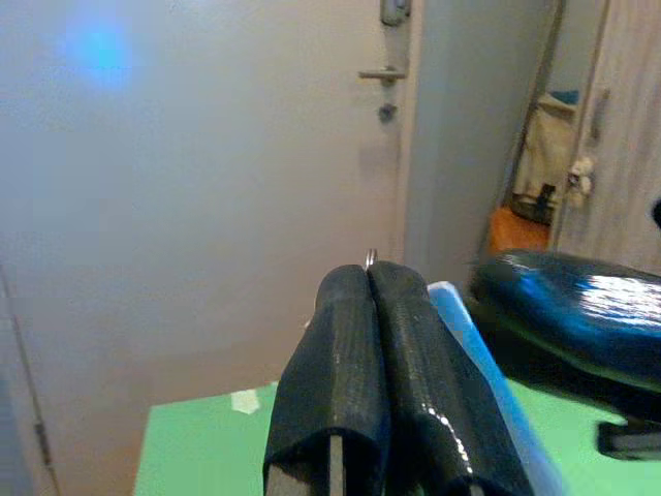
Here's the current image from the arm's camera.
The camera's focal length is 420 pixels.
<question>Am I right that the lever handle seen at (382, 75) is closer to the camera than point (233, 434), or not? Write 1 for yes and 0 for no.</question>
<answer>0</answer>
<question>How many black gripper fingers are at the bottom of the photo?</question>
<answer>There are two black gripper fingers.</answer>
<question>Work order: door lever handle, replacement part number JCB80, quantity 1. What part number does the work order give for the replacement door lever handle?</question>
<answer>The part number given is JCB80.</answer>
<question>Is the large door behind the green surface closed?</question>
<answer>Yes, it is closed.</answer>
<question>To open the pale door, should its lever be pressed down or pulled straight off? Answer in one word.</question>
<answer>Down</answer>
